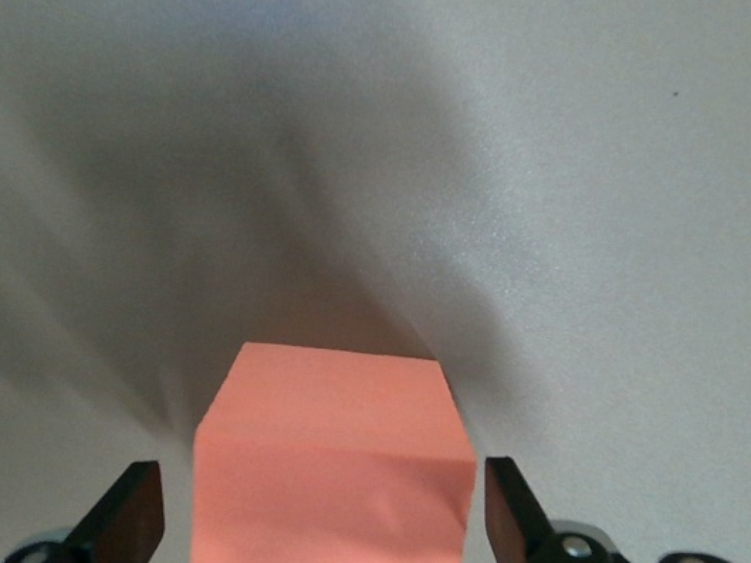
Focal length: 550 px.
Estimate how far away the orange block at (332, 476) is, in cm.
11.7
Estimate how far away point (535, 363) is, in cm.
17.4
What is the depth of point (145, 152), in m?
0.160
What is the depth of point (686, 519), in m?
0.186
